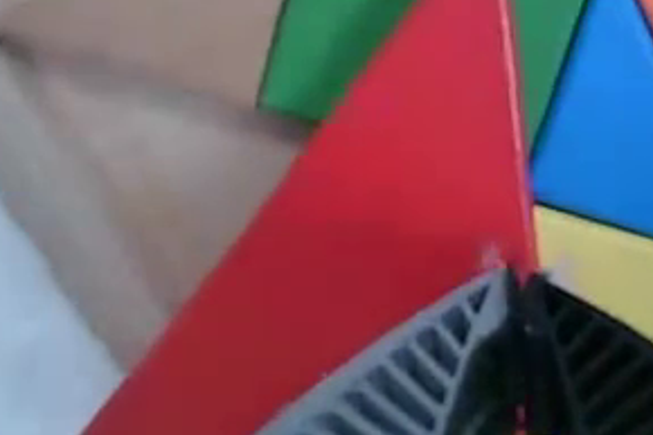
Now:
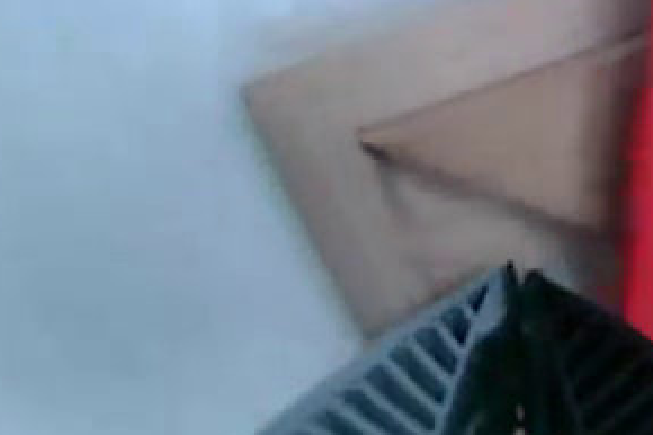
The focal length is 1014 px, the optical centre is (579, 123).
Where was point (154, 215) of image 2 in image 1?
out of view
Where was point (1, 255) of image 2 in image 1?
out of view
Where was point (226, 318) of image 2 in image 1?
out of view
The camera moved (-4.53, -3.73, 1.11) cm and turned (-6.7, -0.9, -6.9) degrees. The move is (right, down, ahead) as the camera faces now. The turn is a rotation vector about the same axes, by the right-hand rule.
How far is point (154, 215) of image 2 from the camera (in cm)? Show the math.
Match in image 1: out of view, so can't triangulate
Depth ≈ 12.5 cm
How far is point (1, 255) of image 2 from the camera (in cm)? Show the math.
Match in image 1: out of view, so can't triangulate
Depth ≈ 12.7 cm
